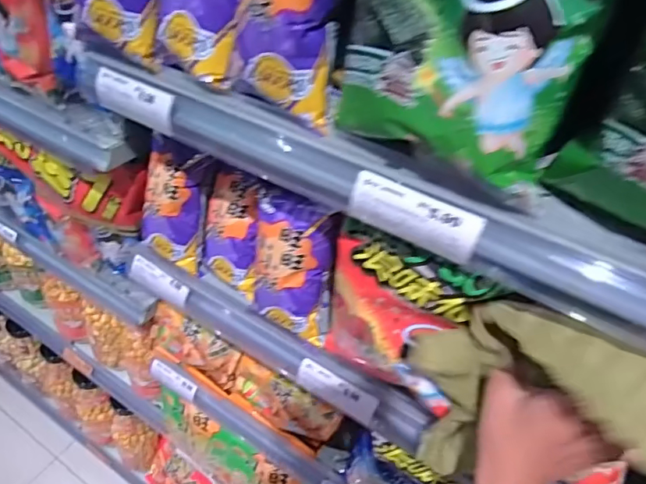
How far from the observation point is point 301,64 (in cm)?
34.0

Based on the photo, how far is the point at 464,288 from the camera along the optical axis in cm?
34.5

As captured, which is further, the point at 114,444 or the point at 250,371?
the point at 114,444

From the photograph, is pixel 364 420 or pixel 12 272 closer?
pixel 364 420

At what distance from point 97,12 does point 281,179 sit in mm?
210

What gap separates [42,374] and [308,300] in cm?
103.5

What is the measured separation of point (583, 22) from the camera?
0.251 meters

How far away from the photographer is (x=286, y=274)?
465mm

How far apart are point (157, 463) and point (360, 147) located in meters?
1.051

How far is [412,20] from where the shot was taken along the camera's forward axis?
28.0cm

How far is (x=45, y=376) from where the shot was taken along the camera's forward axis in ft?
3.799

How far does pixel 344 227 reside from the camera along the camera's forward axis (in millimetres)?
421

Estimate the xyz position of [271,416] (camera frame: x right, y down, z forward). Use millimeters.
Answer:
(-74, 251, 667)

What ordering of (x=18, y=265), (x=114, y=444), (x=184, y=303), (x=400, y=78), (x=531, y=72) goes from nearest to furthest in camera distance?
(x=531, y=72) → (x=400, y=78) → (x=184, y=303) → (x=18, y=265) → (x=114, y=444)

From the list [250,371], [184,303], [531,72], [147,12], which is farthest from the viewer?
[250,371]

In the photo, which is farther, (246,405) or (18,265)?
(18,265)

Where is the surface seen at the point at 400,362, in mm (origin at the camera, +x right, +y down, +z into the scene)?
(66, 104, 410)

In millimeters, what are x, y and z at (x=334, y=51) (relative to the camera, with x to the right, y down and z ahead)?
(8, -139, 356)

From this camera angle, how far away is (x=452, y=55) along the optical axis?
0.894ft

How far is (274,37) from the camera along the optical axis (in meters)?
0.329

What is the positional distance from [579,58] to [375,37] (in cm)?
11.3

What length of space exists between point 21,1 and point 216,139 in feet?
0.895

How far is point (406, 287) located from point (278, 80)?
0.603 ft
